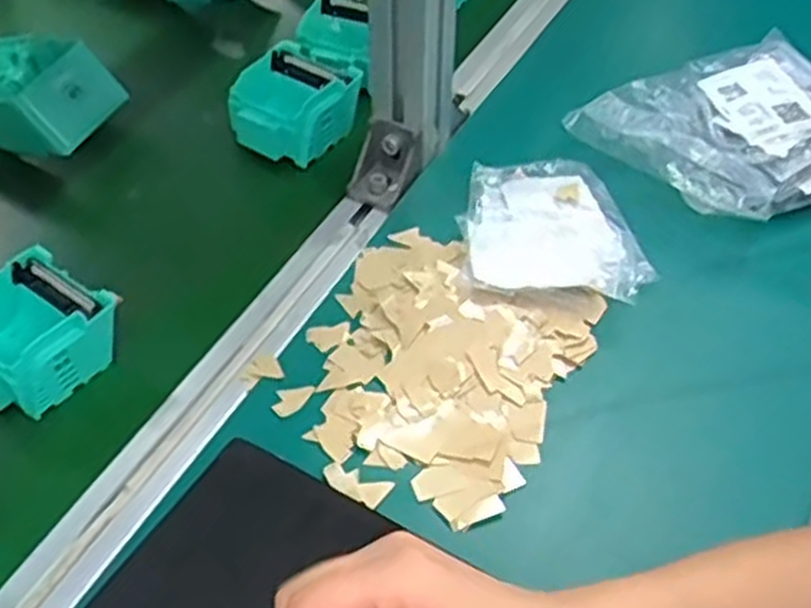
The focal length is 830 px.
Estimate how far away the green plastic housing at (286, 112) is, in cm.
60.4
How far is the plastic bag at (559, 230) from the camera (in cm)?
53.8
